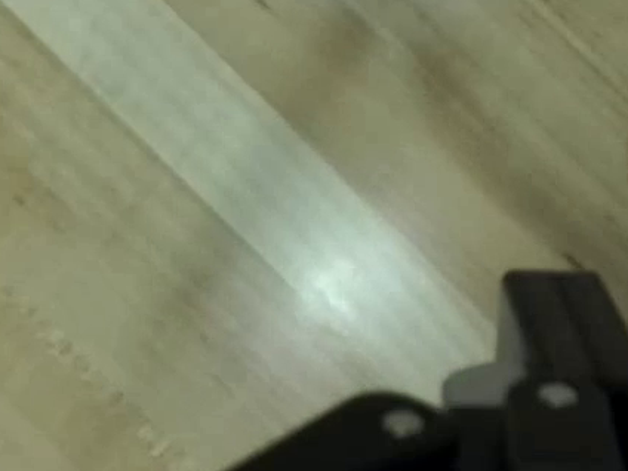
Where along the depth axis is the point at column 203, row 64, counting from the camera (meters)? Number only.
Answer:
0.226
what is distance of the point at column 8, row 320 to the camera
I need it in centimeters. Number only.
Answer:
26.4
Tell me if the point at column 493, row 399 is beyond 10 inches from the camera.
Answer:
no
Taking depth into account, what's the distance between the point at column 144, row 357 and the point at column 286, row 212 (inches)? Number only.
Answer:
2.1
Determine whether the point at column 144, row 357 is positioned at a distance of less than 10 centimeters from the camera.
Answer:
no
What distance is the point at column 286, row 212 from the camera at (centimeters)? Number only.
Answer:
23.1
